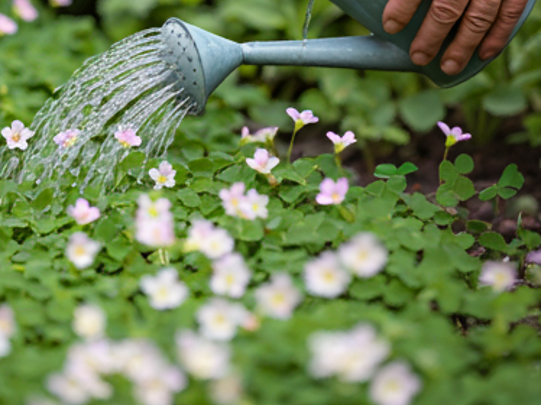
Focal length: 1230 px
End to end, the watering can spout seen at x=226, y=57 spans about 163mm.
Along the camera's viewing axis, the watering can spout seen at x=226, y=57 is 840mm out.
